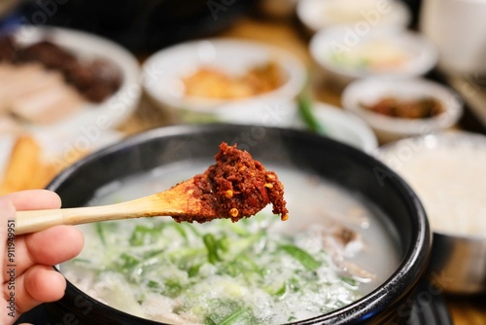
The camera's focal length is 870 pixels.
the white bowl at pixel x=221, y=60 or the wooden spoon at pixel x=183, y=198 farther away: The white bowl.
Euclidean distance the wooden spoon at pixel x=183, y=198 to the white bowl at pixel x=221, y=60: 440 millimetres.
point x=189, y=60 distance from point x=143, y=227: 360 millimetres.
distance point x=467, y=126 to point x=455, y=215: 197 millimetres.
greater camera distance (point x=467, y=126, point x=143, y=227): Point x=467, y=126.
far object point x=189, y=60 vs point x=455, y=215: Point x=189, y=60.
